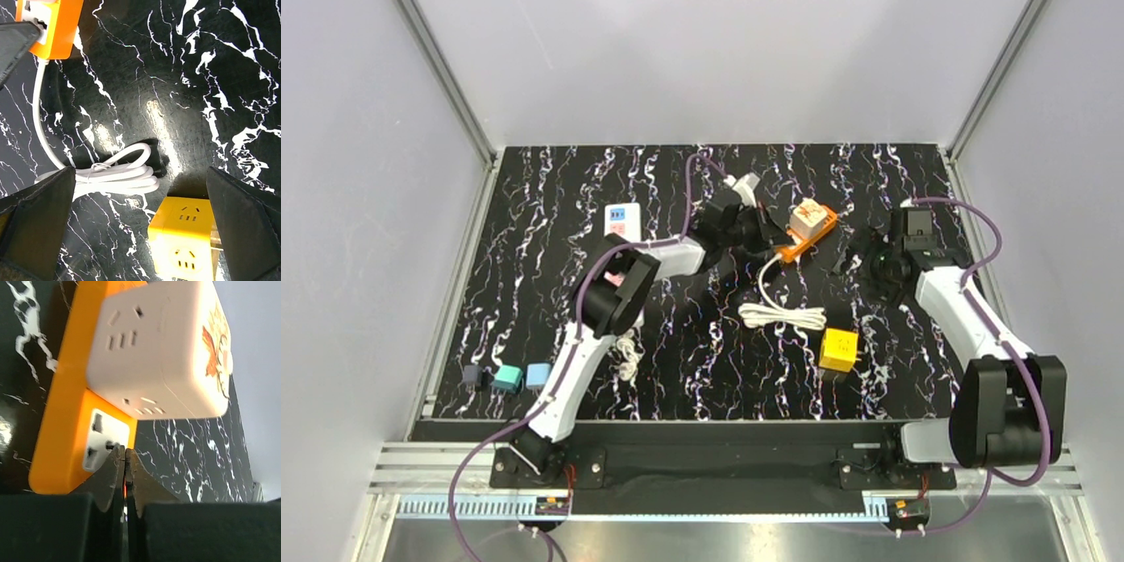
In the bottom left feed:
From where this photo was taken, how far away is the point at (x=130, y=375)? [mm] I'd say 118 millimetres.
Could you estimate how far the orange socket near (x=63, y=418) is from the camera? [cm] Roughly 13.7 centimetres from the viewpoint.
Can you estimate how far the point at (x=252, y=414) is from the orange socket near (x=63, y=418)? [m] Somewhere around 0.517 metres.
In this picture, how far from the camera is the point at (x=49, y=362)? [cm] Somewhere near 15.4 centimetres.
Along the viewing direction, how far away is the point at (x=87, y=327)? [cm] It's roughly 15.1 centimetres from the lens.
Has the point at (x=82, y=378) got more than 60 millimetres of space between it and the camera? Yes
